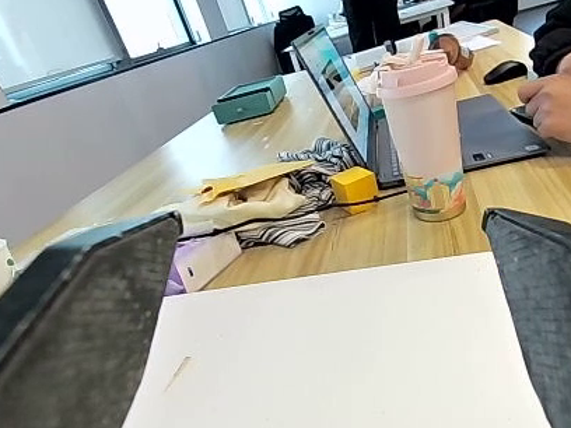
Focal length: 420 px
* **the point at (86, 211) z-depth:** 0.958 m
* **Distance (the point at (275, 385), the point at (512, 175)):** 0.395 m
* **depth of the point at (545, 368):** 0.073 m
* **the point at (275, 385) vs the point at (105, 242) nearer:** The point at (105, 242)
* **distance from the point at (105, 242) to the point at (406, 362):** 0.288 m
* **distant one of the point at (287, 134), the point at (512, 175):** The point at (287, 134)
